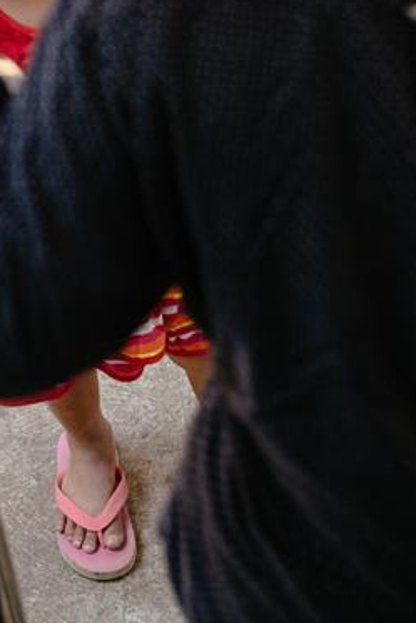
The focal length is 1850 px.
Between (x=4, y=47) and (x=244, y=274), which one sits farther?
(x=4, y=47)

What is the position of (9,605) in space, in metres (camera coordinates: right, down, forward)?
(-0.15, 0.22, 1.42)

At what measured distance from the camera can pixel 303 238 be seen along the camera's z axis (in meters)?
1.00

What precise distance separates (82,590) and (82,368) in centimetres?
144

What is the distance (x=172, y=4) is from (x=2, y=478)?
1800 millimetres

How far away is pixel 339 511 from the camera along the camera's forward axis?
1.09m

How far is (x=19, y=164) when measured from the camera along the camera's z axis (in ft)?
3.49

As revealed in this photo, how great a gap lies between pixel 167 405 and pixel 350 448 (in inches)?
68.5

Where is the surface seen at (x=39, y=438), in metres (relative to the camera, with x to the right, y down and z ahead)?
(-0.25, 0.19, 2.75)

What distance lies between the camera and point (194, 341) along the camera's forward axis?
2321 mm

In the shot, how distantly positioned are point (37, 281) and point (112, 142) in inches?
4.3

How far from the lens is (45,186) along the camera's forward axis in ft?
3.46

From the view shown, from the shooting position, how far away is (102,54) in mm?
1002

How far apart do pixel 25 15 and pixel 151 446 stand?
749 mm

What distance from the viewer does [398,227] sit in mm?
988

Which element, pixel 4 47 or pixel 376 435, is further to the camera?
pixel 4 47

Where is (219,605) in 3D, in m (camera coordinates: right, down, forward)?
(0.01, 0.19, 1.19)

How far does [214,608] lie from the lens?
1.19m

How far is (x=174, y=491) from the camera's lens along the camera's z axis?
123 cm

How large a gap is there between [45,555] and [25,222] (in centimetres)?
160

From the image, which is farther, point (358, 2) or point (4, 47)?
point (4, 47)
